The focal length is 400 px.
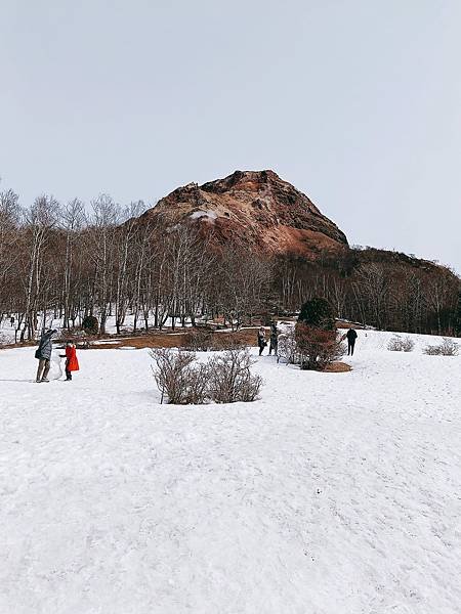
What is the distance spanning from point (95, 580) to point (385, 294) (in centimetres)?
6154

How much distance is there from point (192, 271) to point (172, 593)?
4658 centimetres

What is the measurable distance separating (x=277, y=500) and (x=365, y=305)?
6137cm

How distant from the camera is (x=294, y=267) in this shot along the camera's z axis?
77062 millimetres

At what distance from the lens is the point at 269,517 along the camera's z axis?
450 cm

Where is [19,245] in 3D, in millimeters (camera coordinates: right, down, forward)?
(-17079, -5028, 32312)

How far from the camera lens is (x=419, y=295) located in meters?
55.0

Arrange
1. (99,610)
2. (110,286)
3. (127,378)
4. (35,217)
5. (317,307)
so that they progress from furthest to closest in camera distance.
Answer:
1. (110,286)
2. (35,217)
3. (317,307)
4. (127,378)
5. (99,610)

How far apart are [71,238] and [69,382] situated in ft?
95.2

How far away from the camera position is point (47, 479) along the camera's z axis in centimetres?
528

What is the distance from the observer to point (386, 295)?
60.0m

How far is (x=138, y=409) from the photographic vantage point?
29.0ft

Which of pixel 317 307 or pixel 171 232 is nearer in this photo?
pixel 317 307

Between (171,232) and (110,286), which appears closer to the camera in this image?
(110,286)

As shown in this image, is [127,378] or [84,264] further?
[84,264]

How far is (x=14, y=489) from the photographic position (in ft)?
16.4

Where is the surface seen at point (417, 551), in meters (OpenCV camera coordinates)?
(1.91, 2.49, 4.06)

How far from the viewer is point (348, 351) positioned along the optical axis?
23516 mm

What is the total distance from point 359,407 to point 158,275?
3831cm

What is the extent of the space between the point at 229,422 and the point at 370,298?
56.2 meters

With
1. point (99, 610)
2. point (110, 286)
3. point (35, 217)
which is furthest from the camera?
point (110, 286)

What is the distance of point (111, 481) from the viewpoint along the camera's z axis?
5.27 meters

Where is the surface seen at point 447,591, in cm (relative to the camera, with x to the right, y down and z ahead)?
(193, 254, 354)
